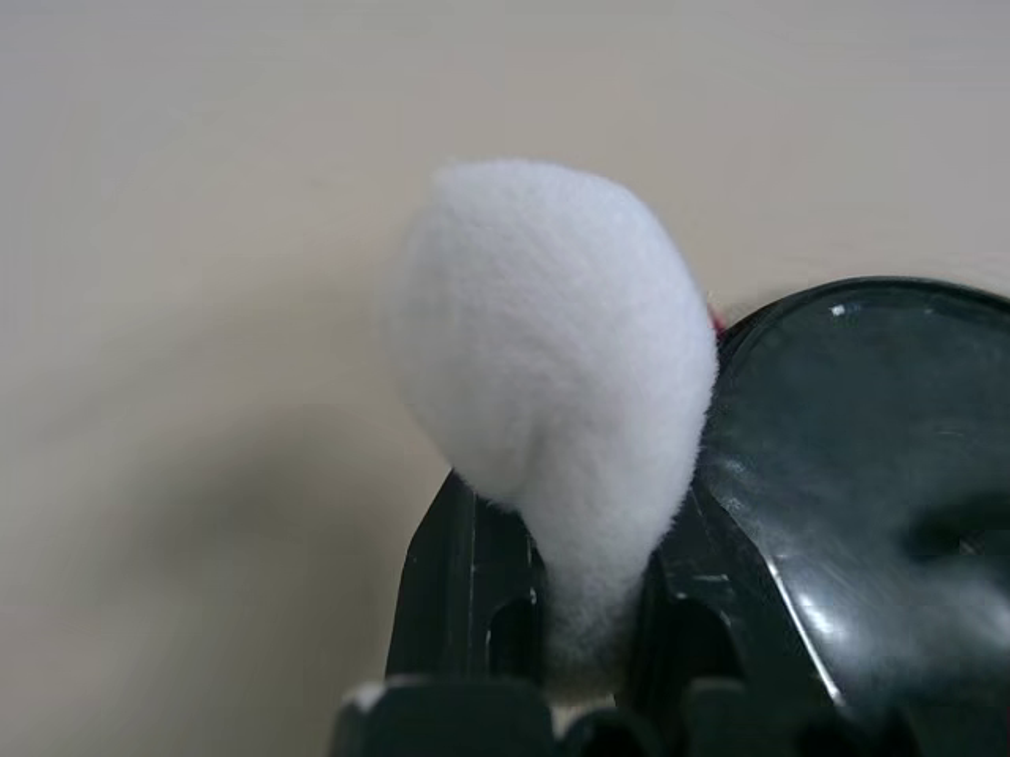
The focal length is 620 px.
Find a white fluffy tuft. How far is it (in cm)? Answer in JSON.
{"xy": [553, 338], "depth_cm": 5.8}
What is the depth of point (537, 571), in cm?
6.1
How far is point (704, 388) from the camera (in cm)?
6.4
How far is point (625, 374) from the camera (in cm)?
5.8
